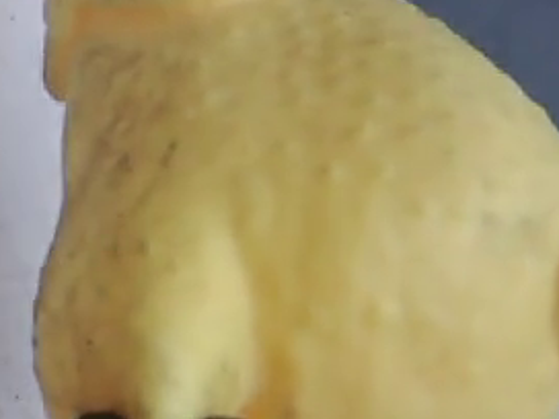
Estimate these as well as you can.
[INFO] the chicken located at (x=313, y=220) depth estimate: 12.9 centimeters
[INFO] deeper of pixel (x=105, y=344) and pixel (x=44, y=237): pixel (x=44, y=237)
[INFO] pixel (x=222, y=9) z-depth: 14.5 centimeters
